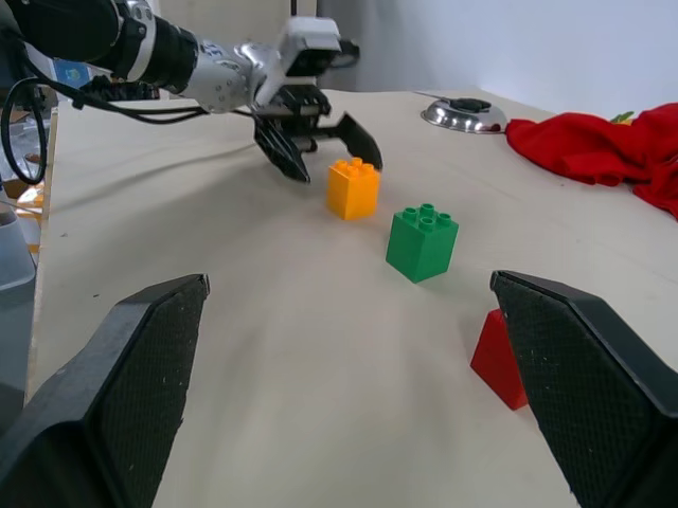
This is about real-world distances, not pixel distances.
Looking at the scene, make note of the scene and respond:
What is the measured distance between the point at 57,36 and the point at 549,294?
1.113 feet

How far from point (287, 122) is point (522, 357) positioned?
0.33 m

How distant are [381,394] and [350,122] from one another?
28.1 centimetres

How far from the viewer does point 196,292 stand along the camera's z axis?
9.3cm

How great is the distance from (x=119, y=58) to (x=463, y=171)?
352mm

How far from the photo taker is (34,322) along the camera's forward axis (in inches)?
8.82

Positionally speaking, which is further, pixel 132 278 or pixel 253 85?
pixel 253 85

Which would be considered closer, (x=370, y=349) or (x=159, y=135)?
(x=370, y=349)

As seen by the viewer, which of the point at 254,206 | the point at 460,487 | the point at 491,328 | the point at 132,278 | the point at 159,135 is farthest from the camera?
the point at 159,135

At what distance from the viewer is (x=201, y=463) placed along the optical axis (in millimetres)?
163

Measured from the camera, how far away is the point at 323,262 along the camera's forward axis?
0.29 meters

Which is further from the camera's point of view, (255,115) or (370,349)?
(255,115)

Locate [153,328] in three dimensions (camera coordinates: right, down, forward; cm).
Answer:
(-3.1, 1.3, 7.2)

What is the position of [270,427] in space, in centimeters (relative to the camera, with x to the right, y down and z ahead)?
(-2.7, 7.6, 17.9)

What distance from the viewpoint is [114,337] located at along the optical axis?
6.7 cm

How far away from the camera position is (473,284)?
0.926 feet

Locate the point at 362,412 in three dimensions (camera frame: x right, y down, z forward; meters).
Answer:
(0.013, 0.073, 0.189)

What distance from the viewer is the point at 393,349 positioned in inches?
8.83

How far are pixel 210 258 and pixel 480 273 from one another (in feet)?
0.62

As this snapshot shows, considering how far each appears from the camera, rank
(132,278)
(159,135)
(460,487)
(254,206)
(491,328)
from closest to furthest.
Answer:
(460,487) → (491,328) → (132,278) → (254,206) → (159,135)

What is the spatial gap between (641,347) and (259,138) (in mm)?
364

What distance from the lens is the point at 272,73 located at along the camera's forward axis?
35.6 cm

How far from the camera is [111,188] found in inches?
14.20
